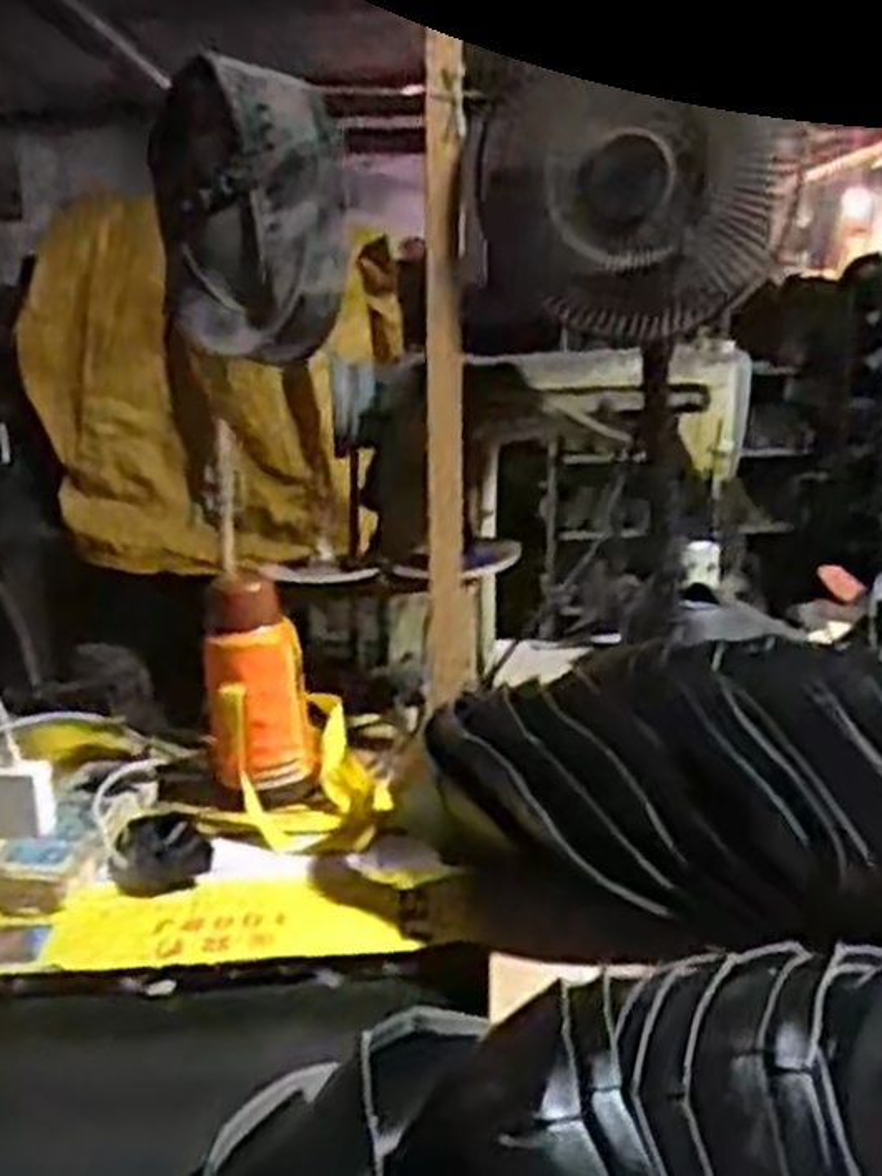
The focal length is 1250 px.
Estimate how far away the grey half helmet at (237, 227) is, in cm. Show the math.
Edge pixels: (239, 60), (259, 364)
Real span ≈ 27.9 cm
Span in the image = sqrt((259 - 239)^2 + (364 - 60)^2) = 305 px
Depth = focal length * real span / span in the image = 1250 * 27.9 / 305 = 114.3 cm
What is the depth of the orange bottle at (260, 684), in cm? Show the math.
Edge pixels: (241, 573), (270, 797)
Real span ≈ 20.6 cm
Span in the image = sqrt((270 - 241)^2 + (797 - 573)^2) = 226 px
Depth = focal length * real span / span in the image = 1250 * 20.6 / 226 = 113.9 cm
